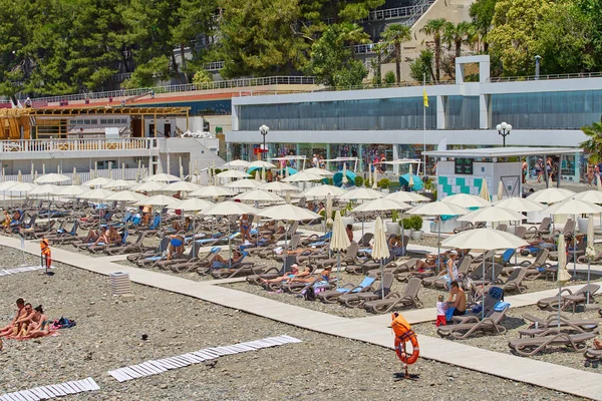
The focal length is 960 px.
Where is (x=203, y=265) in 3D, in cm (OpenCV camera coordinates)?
(-265, 176, 2616)

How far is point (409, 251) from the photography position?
28484mm

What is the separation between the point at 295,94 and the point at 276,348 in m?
47.8

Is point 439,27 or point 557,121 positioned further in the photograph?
point 439,27

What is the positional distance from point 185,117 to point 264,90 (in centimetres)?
820

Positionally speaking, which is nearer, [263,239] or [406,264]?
[406,264]

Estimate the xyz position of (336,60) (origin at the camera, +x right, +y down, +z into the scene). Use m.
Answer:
(2.87, -11.26, 77.56)

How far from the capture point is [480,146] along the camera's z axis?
5138cm

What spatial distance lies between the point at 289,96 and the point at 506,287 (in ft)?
144

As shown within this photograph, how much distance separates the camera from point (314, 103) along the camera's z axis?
63188 mm

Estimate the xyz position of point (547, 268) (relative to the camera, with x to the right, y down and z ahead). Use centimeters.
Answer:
(606, 167, 2372)

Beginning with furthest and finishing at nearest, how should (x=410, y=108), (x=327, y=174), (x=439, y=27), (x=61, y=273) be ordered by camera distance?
(x=439, y=27), (x=410, y=108), (x=327, y=174), (x=61, y=273)

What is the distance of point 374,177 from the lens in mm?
40344

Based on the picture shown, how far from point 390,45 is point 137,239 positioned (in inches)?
1902

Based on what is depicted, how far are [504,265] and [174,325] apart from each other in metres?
9.38

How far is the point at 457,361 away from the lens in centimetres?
1584

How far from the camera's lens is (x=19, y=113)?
207 feet

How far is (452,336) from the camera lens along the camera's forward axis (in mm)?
17547

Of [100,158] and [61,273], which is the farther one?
[100,158]

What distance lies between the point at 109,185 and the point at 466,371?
25.4 m

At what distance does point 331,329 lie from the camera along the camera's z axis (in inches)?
725

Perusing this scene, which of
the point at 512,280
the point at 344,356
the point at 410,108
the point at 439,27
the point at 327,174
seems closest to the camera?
the point at 344,356

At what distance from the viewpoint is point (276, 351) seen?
17094 mm
